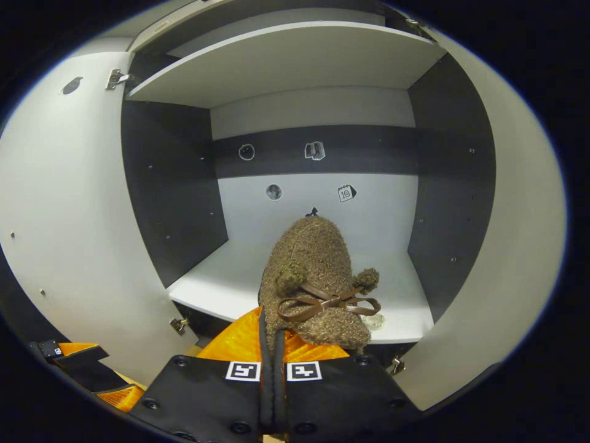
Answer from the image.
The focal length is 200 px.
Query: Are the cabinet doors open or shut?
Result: The cabinet doors are open.
Query: depth from camera for the brown fuzzy slipper @ [314, 277]
Result: About 4.9 in
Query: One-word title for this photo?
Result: Cupboard
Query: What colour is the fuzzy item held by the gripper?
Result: Brown
Query: Point [311, 203] and point [388, 339]: distance?
Result: About 13.8 in
Query: Not the pixel distance, the real one: how far is point [416, 134] from the brown fuzzy slipper @ [314, 277]?
Result: About 15.7 in
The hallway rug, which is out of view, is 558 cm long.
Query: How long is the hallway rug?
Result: The hallway rug is 558 cm long.
Query: what depth is point [318, 212] at
Result: About 17.9 in
